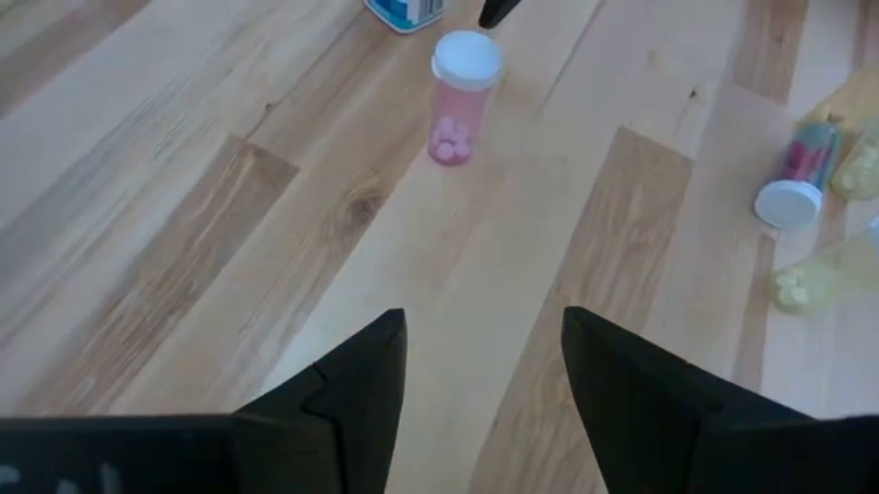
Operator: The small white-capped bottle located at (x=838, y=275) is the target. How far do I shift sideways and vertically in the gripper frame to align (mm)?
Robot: 192 mm right, 33 mm down
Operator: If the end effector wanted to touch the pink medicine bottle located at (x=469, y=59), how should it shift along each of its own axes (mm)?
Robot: 1 mm left, 66 mm up, 91 mm forward
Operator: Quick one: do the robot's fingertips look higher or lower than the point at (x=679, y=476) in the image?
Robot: higher
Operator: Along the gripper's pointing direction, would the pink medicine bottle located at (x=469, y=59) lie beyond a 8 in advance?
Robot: nope
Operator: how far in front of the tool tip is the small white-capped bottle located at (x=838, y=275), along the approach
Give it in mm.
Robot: approximately 113 mm
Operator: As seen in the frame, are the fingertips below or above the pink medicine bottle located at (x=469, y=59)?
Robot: below
